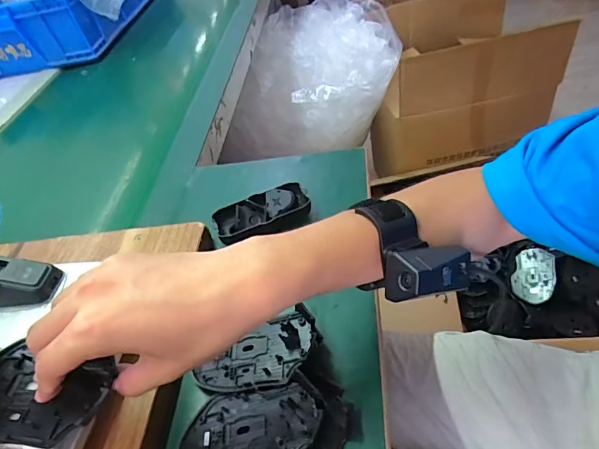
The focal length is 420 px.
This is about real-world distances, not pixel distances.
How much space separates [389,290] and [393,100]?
109.7 centimetres

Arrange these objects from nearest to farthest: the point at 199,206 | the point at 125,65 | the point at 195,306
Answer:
the point at 195,306 → the point at 199,206 → the point at 125,65

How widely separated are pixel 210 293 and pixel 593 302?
81.4cm

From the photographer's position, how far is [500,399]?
432 mm

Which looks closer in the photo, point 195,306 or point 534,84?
point 195,306

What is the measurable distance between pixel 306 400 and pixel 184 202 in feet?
1.07

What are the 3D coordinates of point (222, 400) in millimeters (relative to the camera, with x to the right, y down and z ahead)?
(-63, 146, 342)

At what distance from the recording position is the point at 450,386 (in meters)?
0.45

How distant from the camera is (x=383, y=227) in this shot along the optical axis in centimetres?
29.6

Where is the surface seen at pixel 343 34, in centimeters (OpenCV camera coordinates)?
(14.1, -58.0, 134.4)

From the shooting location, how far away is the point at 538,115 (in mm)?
1436

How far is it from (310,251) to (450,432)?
323 millimetres

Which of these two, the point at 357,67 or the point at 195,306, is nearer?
the point at 195,306

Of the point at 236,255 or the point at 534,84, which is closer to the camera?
the point at 236,255

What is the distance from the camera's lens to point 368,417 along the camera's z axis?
32.0 centimetres

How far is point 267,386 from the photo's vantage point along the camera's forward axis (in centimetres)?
33.4

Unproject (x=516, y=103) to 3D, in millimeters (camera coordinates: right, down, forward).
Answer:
(701, -384, 1353)

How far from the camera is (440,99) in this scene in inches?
49.77

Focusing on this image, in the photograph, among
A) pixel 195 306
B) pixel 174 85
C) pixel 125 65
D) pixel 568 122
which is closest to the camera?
pixel 195 306

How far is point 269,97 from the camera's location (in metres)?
1.25

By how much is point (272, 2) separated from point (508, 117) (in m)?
0.83

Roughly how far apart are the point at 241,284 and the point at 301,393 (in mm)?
120

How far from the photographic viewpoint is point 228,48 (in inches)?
44.09
